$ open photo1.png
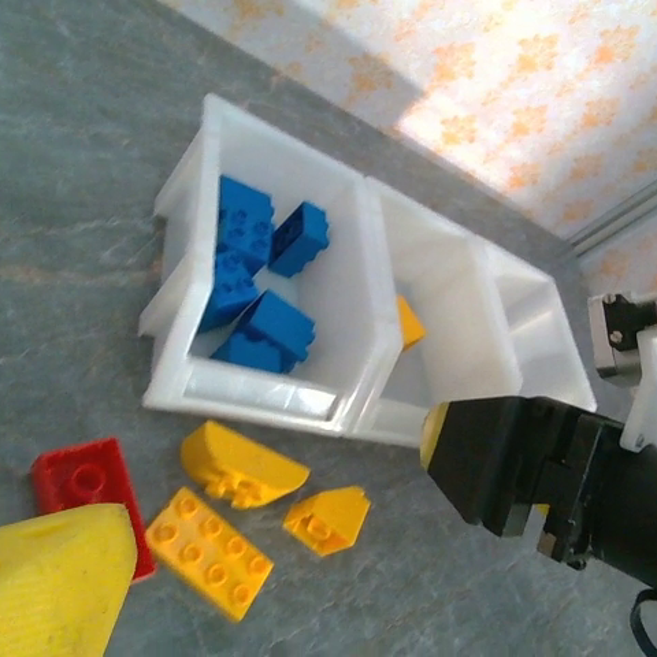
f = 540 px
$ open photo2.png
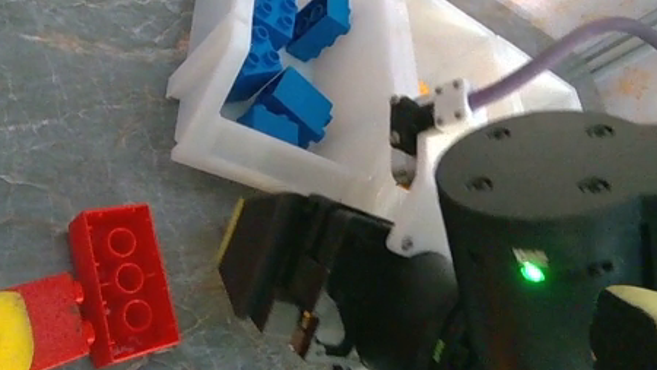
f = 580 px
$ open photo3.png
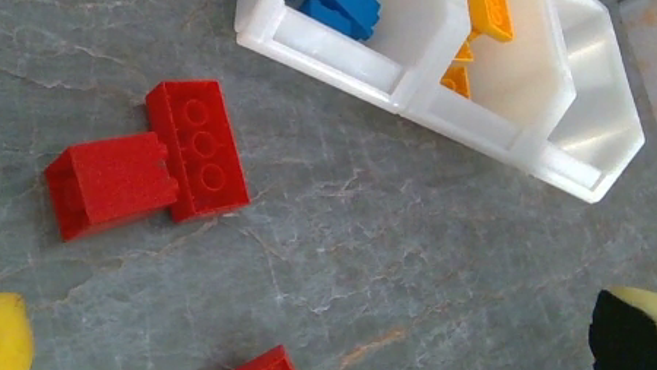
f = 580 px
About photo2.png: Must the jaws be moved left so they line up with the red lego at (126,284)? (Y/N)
Y.
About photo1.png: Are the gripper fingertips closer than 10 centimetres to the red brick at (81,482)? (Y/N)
N.
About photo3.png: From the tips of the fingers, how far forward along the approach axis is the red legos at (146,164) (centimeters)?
13.1
